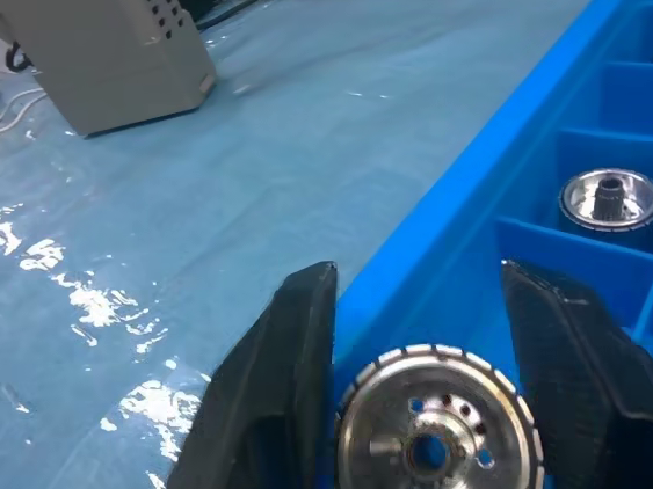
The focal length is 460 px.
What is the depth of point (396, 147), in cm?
26.3
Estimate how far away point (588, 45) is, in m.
0.18
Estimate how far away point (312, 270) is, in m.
0.10
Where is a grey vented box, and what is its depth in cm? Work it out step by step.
Position in the image: (103, 37)
Edge pixels: (20, 46), (204, 46)
Span in the image = 204 - 20 = 184 px
Actual span ≈ 14.2 cm
Depth = focal length × actual span / span in the image = 460 × 14.2 / 184 = 35.5 cm
